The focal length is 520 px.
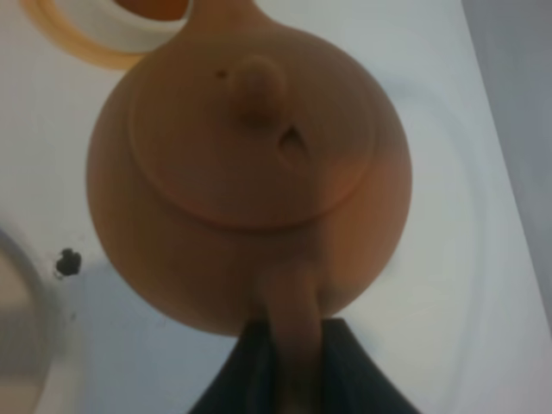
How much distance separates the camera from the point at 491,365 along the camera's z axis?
352 millimetres

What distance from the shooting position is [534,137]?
35.9cm

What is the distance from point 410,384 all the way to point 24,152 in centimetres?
23.8

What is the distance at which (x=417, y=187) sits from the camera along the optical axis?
30.1cm

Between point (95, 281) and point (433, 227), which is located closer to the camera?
point (95, 281)

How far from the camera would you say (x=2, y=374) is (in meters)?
0.178

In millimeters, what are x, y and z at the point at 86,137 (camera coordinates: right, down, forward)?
(-71, -26, 195)

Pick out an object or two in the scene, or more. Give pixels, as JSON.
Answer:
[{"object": "brown teapot", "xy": [249, 164]}]

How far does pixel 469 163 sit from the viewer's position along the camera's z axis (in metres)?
0.328

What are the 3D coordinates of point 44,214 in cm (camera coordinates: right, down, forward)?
(-8.3, 0.2, 18.8)

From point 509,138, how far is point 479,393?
0.168 metres

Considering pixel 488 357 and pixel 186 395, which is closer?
pixel 186 395

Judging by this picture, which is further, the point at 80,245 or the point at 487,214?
the point at 487,214

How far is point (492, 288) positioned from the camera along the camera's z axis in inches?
13.73

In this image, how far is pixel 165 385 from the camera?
0.217m

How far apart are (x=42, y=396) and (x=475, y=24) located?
304 millimetres

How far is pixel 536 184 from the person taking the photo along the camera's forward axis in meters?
0.368

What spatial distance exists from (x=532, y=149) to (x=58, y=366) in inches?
12.53
